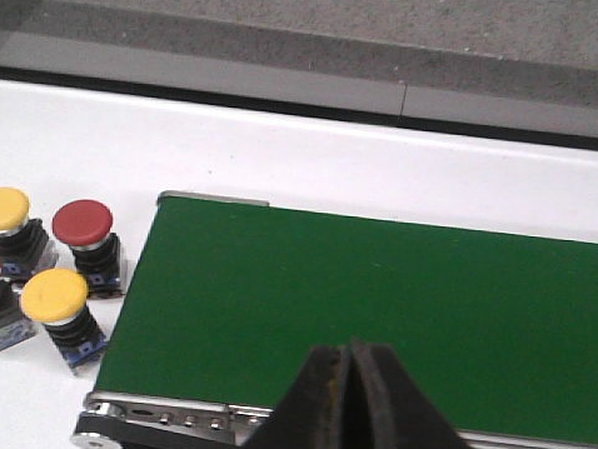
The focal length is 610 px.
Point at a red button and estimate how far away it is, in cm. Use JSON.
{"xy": [81, 221], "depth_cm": 40.6}
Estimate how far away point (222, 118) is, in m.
0.586
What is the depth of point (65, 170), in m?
0.530
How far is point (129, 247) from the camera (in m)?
0.487
